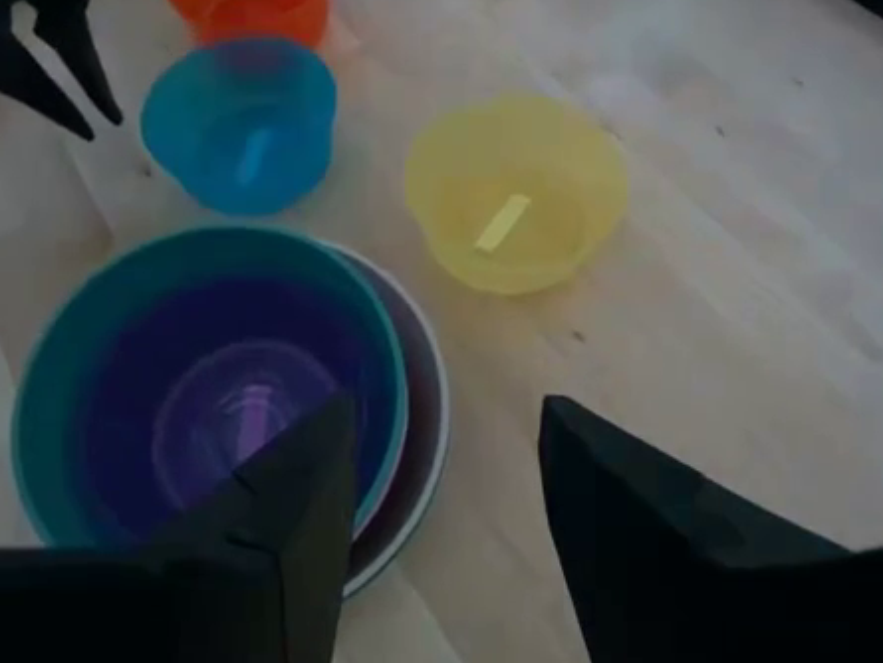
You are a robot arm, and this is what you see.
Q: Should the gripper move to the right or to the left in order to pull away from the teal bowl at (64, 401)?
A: Right
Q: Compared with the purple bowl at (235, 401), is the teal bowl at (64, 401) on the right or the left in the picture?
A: Left
